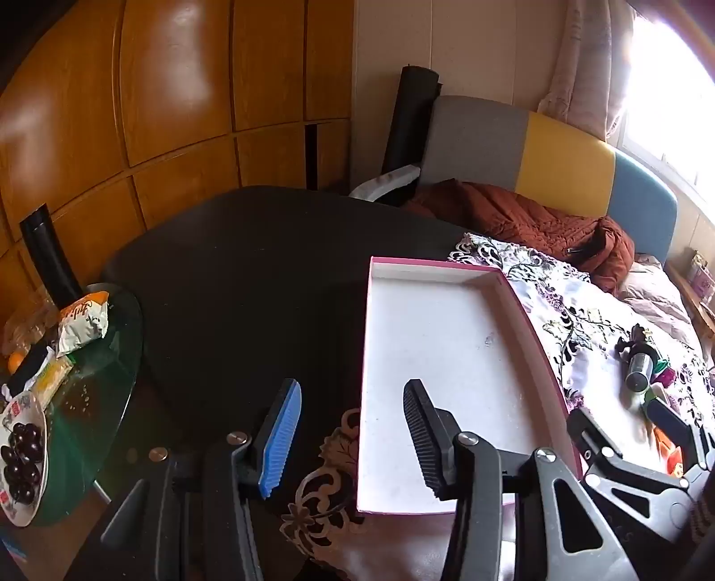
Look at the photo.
pixel [342, 183] z-depth - 54.0 inches
pixel [255, 266] range from camera - 15.8 inches
depth of pixel [485, 349] - 10.9 inches
nearer the camera, pixel [262, 353] or pixel [464, 408] - Pixel [464, 408]
